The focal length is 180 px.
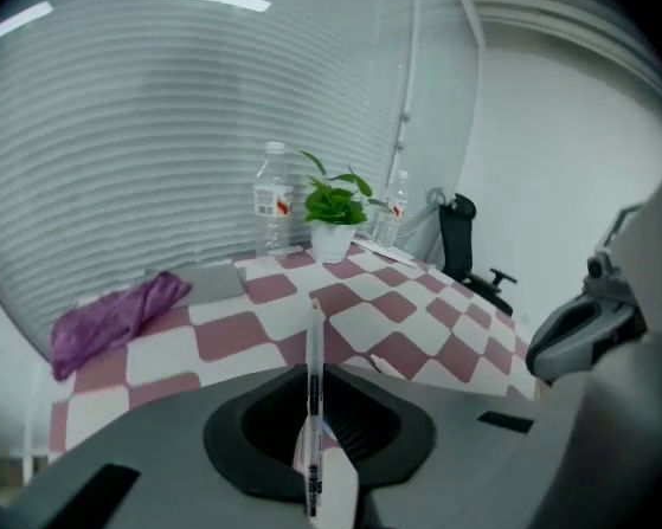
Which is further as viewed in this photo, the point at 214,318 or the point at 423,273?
the point at 423,273

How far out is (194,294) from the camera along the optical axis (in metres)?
0.236

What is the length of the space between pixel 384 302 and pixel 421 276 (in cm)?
19.0

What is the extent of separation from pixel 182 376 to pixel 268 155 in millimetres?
335

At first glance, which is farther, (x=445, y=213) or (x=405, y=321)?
(x=445, y=213)

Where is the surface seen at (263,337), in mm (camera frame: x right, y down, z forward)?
(-86, 94, 207)

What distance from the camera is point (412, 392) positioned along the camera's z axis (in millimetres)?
62

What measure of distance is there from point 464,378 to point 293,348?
0.828 ft

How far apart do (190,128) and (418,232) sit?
1.266 m

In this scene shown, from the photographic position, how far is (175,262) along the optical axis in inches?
11.43

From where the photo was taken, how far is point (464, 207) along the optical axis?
4.015 feet

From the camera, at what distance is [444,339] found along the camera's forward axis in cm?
26.6

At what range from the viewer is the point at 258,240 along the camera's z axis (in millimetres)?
326

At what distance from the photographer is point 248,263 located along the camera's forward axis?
1.145 feet

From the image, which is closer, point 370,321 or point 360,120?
point 370,321

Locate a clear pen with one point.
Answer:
(314, 355)

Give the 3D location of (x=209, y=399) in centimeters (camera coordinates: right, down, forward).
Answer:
(-4.8, 5.4, 5.1)

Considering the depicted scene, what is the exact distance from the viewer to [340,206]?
0.344 meters
